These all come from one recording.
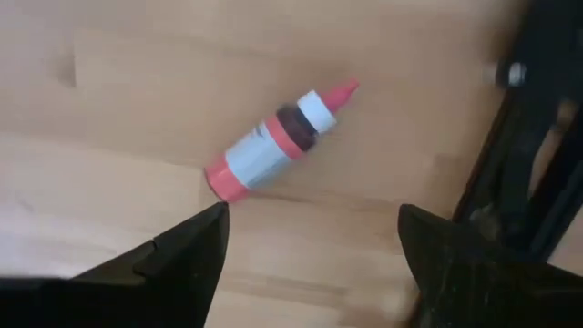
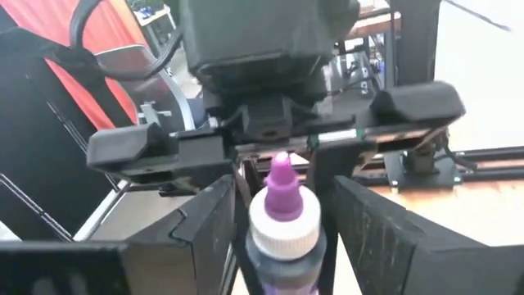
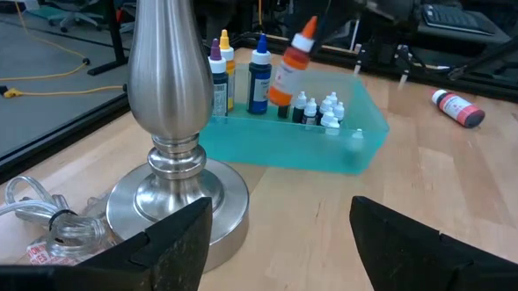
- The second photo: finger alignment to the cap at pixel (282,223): 0.2 centimetres to the left, 0.5 centimetres down
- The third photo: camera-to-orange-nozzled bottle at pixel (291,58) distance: 25.8 centimetres
